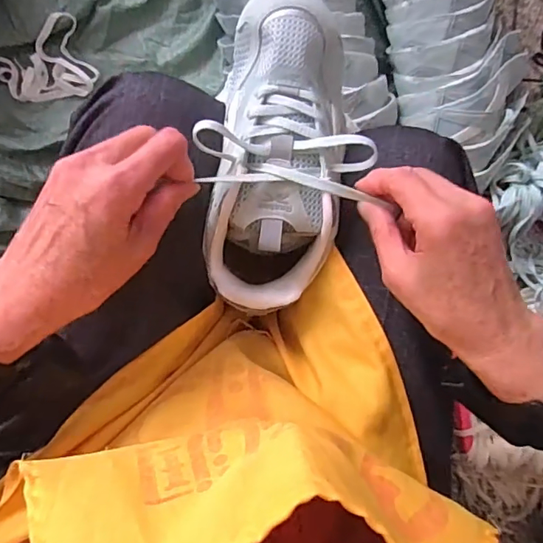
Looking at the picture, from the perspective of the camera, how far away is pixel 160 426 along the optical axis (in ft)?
1.089

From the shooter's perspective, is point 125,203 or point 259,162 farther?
point 259,162

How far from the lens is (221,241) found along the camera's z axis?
1.253ft

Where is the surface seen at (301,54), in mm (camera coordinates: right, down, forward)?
(22, -162, 359)

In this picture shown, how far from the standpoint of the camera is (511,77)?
66.1 centimetres

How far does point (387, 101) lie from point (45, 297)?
1.822 ft

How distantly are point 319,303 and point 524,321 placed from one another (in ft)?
0.497

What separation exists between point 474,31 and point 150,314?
0.568 meters

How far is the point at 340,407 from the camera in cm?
36.5

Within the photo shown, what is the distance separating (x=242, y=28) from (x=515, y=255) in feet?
1.769

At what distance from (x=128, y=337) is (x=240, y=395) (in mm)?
88

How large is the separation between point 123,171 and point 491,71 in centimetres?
57.6

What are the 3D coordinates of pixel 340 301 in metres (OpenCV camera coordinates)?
(0.054, 0.023, 0.386)

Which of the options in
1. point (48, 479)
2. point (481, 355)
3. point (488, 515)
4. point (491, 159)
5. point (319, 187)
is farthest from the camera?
point (488, 515)

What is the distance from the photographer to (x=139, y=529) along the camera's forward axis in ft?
0.798

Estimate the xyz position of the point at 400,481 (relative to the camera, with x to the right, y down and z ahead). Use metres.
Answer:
(0.075, 0.120, 0.293)

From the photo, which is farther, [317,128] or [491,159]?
[491,159]

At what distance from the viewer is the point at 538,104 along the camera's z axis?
75.1cm

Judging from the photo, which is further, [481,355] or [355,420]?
[355,420]

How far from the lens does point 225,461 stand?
0.915 ft

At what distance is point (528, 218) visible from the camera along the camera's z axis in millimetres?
667

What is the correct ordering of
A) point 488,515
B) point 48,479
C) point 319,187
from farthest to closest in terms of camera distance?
point 488,515, point 319,187, point 48,479

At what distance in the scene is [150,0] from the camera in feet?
2.398
